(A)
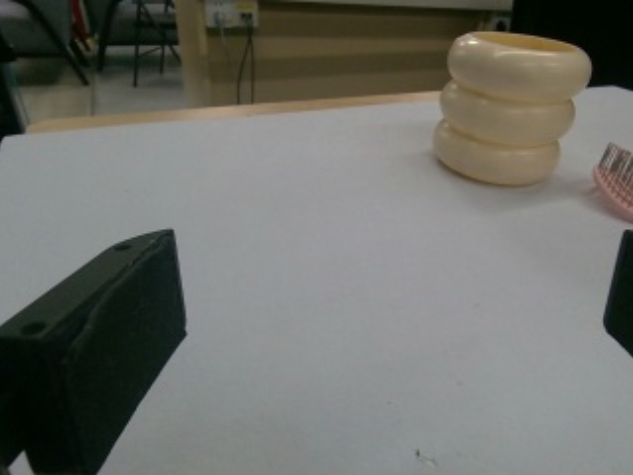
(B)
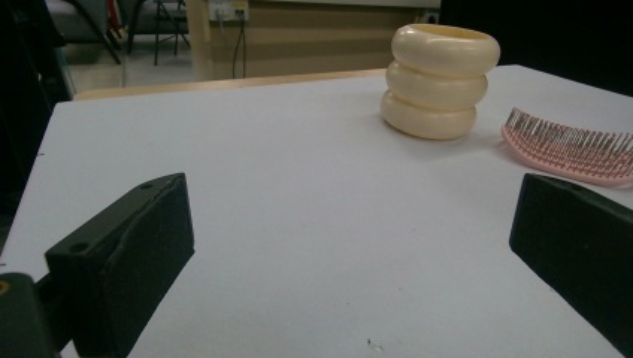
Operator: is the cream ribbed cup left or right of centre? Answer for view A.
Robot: right
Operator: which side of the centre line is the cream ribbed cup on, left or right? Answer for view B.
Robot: right
